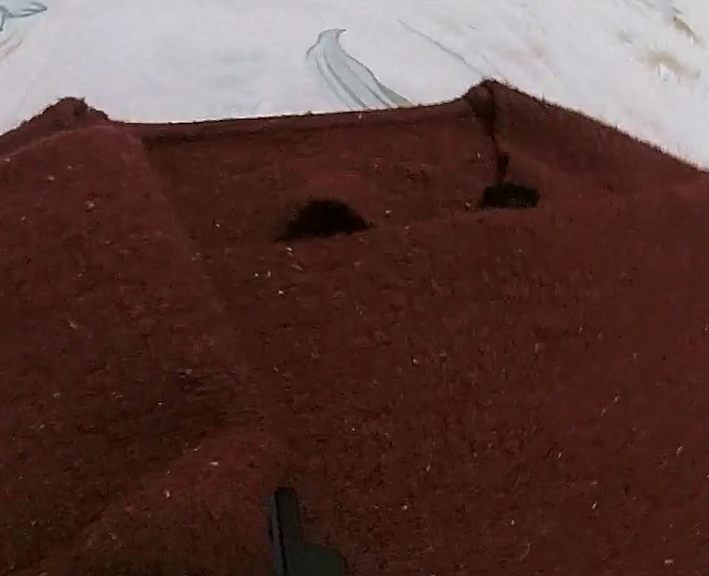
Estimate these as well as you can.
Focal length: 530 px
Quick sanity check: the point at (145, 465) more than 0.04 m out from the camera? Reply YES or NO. YES.
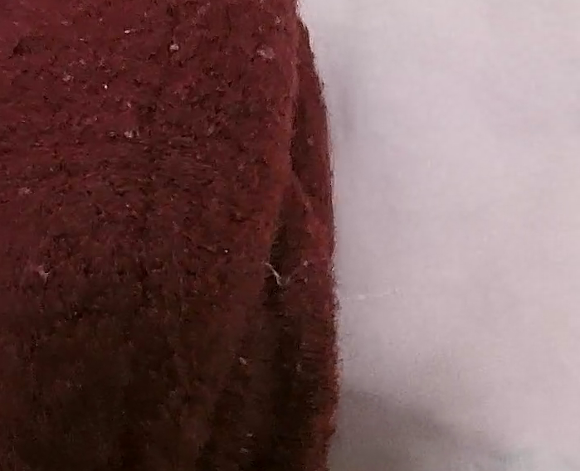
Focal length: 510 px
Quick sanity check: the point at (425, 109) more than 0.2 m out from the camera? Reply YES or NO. NO.
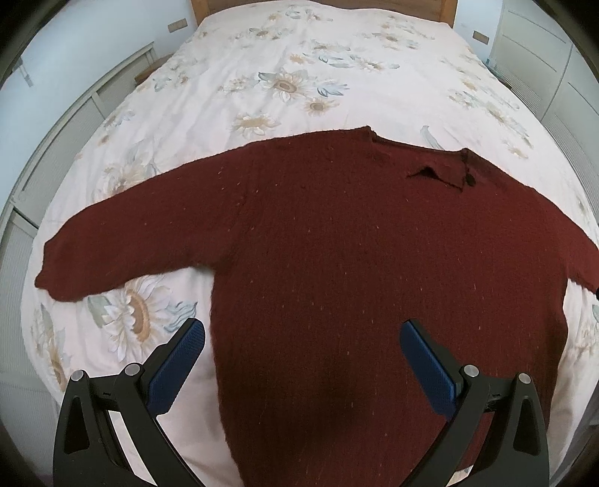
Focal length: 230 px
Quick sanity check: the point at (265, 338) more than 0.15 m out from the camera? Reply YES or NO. YES.
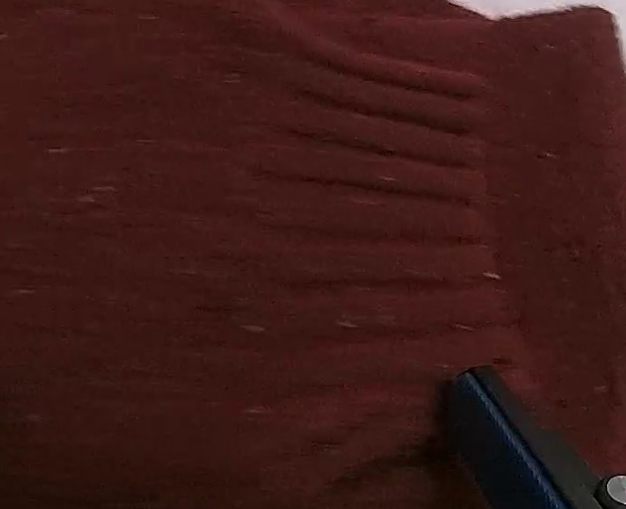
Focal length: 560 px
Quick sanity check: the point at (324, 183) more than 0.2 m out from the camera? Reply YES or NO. NO.
